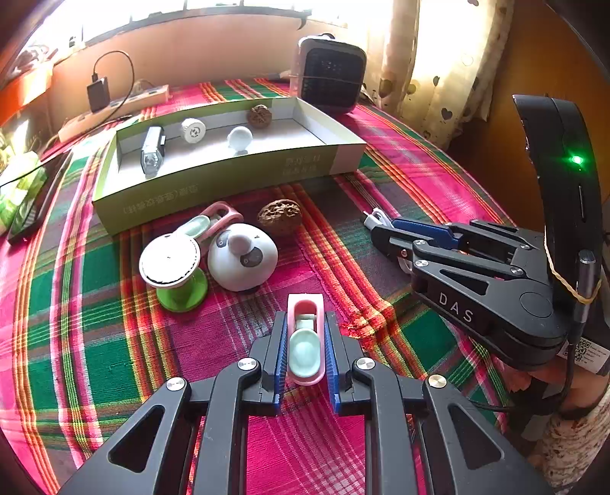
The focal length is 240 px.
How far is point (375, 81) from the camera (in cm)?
43.5
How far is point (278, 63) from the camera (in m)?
0.460
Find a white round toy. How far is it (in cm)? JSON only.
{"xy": [242, 255], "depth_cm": 12.6}
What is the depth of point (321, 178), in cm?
21.3
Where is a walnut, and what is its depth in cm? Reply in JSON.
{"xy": [280, 217], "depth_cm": 14.5}
